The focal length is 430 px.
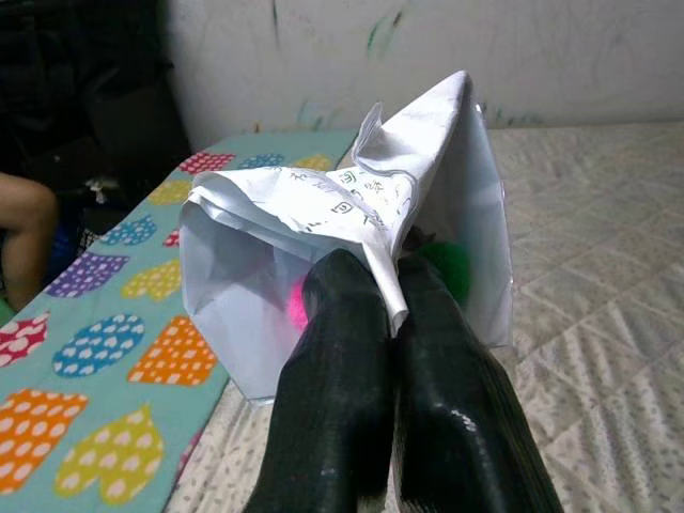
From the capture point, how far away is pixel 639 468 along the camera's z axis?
42.9 cm

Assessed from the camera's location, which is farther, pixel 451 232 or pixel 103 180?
pixel 103 180

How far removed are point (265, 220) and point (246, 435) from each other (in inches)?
18.85

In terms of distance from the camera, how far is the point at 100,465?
51.7 cm

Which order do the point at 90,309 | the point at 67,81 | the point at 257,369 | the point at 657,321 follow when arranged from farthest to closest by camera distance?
the point at 67,81 → the point at 90,309 → the point at 657,321 → the point at 257,369

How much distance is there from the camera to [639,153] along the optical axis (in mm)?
981

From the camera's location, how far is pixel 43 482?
0.51 meters

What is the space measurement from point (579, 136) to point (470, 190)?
1.16m

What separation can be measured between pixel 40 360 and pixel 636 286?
0.91 m

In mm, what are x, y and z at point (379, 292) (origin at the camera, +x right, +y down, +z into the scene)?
(7, 6, 78)

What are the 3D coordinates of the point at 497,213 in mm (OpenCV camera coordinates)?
(47, -13, 128)

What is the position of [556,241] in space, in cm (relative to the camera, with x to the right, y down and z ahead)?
(37.6, -2.8, 75.0)

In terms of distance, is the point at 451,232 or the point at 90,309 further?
the point at 90,309

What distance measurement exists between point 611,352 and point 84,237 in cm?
130.9

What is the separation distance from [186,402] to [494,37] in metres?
1.11

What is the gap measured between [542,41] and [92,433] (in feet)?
4.11

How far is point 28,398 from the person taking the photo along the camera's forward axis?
625 mm

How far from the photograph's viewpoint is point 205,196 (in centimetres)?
11.3

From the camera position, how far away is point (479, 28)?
1.11m

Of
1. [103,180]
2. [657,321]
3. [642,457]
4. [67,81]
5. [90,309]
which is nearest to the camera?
[642,457]

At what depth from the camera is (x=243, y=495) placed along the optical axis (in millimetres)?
464

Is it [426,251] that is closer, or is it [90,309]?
[426,251]

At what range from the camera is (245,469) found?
1.598 ft
